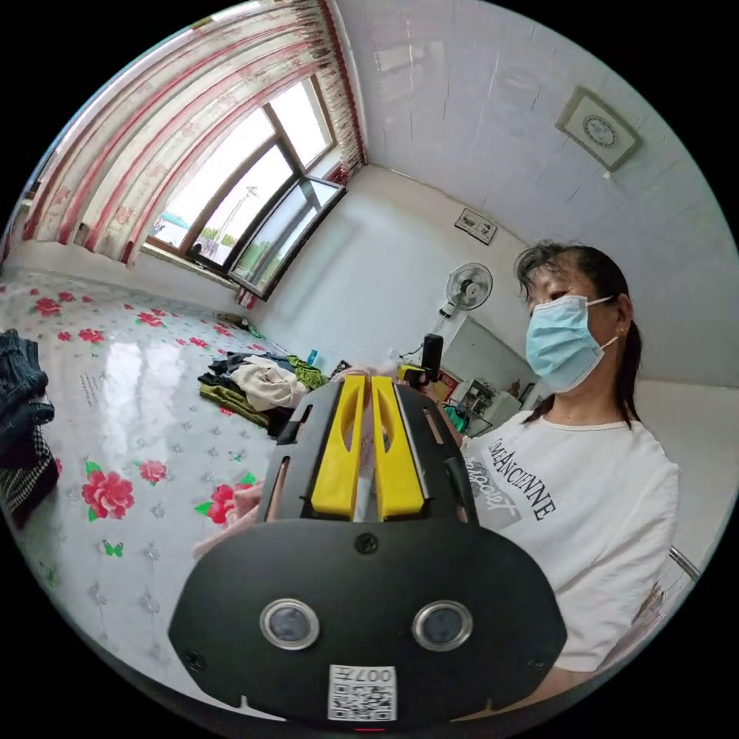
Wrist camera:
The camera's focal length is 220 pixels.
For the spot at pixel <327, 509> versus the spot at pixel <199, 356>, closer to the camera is the spot at pixel <327, 509>.
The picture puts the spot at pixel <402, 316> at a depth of 2344mm.
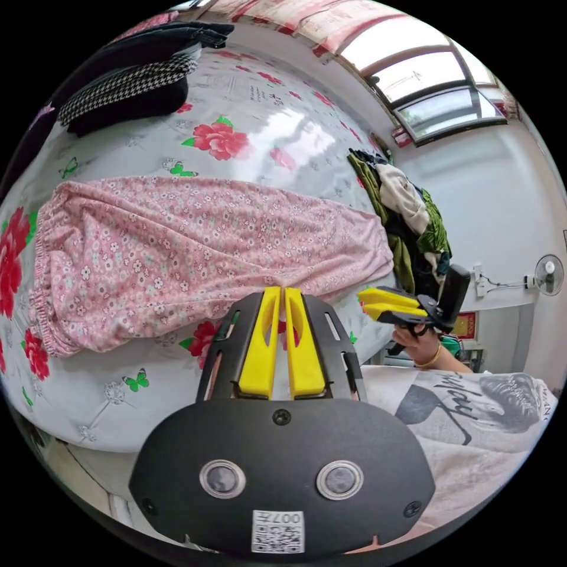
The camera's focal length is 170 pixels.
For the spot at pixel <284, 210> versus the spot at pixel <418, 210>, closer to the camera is the spot at pixel <284, 210>.
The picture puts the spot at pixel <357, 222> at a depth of 582mm.
